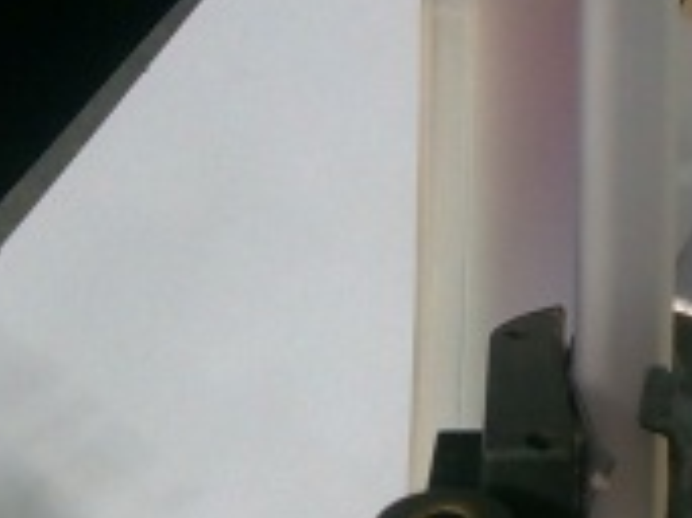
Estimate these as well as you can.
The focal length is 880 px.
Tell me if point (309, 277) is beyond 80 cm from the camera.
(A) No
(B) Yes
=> A
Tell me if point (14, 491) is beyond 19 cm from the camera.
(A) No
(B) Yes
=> B
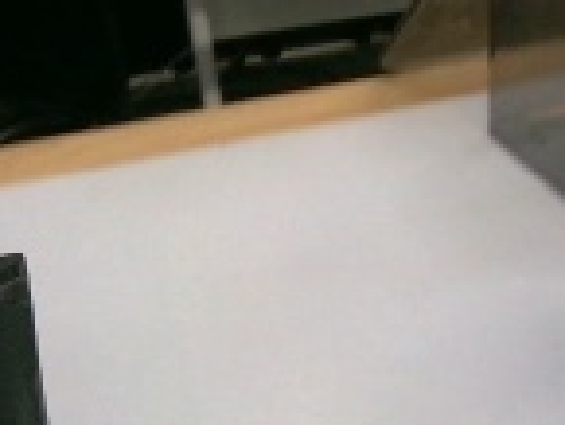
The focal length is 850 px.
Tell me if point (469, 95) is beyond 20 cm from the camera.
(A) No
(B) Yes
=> B
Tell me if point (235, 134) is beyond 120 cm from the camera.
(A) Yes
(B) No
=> B
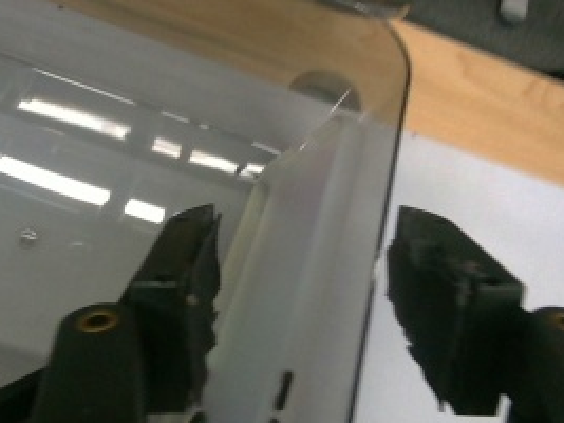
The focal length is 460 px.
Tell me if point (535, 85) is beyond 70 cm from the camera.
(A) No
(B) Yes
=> A
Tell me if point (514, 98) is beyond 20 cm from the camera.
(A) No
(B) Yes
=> B
